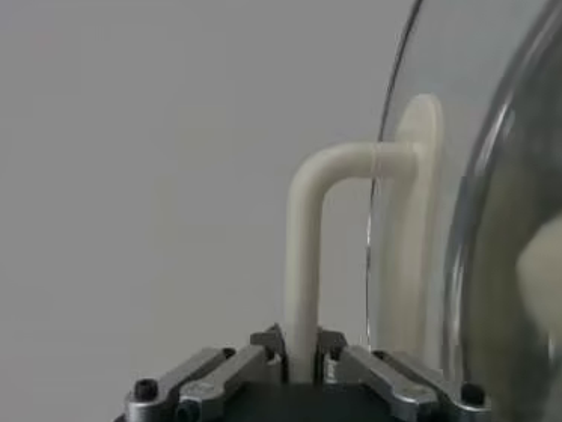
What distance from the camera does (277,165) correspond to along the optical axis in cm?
50.4

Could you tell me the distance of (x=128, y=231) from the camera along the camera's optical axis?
0.512 m

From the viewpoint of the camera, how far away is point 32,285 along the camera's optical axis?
51.7cm

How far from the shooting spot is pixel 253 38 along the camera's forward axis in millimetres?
483

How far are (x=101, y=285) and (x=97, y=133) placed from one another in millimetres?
158

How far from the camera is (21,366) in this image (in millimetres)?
527

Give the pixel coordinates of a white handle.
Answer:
(303, 244)

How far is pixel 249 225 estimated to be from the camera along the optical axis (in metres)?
0.511

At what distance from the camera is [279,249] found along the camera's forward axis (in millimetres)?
514

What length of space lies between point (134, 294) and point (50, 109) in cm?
20.6

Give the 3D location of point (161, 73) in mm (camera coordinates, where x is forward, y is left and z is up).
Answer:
(488, 118, 136)

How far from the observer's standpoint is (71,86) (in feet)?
1.607

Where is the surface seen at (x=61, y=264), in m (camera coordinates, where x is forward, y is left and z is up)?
(0.516, 0.231, -0.056)

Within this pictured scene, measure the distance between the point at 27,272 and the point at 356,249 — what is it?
0.346 metres

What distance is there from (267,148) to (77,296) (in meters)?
0.253
